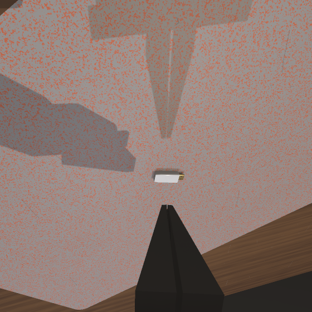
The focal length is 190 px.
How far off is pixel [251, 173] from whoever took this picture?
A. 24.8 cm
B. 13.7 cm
A.
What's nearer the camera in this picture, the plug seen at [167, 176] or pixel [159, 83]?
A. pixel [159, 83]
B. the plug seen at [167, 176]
A.
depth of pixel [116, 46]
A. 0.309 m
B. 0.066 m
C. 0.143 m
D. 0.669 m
C.
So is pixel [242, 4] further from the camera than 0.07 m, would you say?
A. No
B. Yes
B.
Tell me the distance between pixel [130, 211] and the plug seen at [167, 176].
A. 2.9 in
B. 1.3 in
A.
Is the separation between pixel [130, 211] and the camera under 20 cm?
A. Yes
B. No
B.
